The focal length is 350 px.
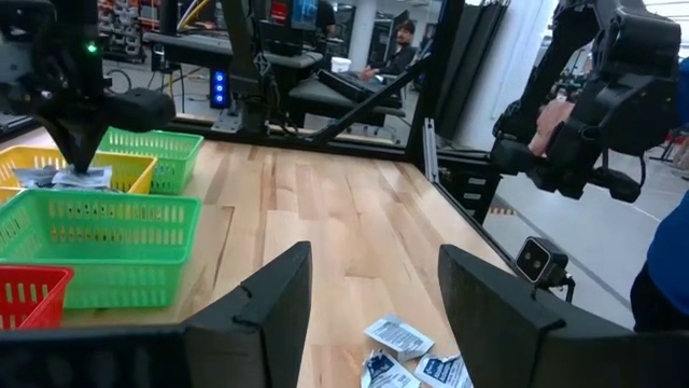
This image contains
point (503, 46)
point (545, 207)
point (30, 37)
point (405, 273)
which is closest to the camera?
point (30, 37)

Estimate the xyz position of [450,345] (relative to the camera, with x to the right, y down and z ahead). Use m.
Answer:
(0.094, 0.135, 0.317)

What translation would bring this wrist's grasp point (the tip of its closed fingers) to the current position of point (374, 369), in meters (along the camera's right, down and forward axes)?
(0.011, 0.119, 0.169)

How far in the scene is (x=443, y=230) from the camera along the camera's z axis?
0.520m

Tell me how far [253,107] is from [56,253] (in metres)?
0.452

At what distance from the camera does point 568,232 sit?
2.296 m

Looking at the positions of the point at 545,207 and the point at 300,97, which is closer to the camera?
the point at 300,97

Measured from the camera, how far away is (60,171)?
0.374m

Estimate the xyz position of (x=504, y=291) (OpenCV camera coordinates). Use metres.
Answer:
(0.033, 0.020, 0.074)

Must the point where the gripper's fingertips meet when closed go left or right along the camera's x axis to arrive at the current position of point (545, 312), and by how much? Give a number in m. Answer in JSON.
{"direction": "right", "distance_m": 0.027}

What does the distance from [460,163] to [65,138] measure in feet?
2.336

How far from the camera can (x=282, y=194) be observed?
533mm

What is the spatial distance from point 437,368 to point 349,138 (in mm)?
585

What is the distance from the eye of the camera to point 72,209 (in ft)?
1.094

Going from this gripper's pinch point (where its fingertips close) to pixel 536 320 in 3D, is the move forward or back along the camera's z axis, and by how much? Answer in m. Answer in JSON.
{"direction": "back", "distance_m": 0.048}

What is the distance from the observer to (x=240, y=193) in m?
0.509

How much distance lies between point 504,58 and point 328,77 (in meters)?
2.692

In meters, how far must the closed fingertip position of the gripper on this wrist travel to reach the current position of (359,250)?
0.326

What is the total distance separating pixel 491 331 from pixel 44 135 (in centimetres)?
74.7

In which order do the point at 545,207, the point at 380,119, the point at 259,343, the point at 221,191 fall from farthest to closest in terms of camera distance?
the point at 545,207 → the point at 380,119 → the point at 221,191 → the point at 259,343

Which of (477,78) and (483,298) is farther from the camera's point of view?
(477,78)

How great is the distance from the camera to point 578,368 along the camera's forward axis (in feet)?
0.169

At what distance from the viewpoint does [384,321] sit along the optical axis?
32.6cm

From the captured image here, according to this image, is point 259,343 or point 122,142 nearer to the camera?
point 259,343

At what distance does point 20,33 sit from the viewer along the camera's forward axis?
0.937 ft

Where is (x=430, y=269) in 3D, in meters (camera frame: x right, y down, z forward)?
(0.100, 0.088, 0.421)

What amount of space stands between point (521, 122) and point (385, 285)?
2.132ft
